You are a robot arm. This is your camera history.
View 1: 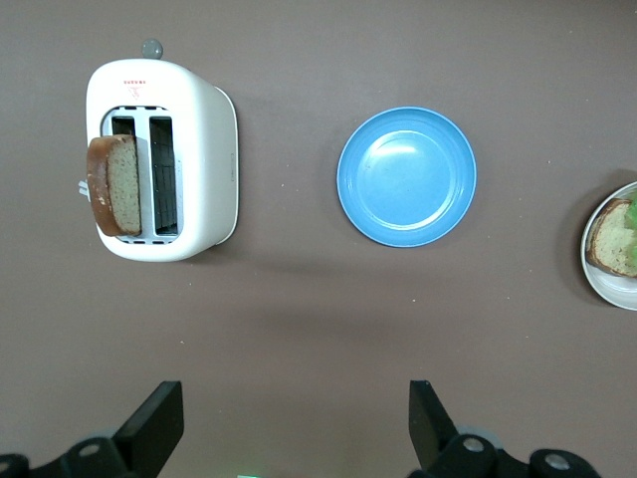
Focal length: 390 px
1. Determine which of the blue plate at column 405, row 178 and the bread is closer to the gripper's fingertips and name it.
the bread
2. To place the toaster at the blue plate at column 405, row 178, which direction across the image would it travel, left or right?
right
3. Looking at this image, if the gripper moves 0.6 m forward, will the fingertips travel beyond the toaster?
yes
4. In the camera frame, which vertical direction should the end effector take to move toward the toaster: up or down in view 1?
up
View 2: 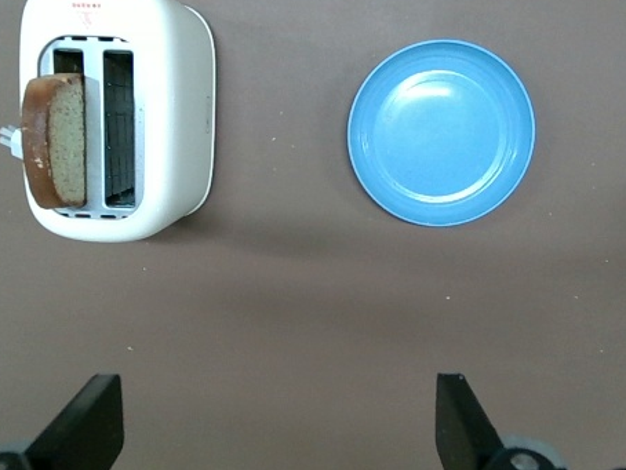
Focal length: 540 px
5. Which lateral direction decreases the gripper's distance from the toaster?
left
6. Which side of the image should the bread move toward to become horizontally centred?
right
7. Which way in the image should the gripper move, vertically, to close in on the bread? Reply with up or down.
up
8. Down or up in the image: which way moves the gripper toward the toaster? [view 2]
up
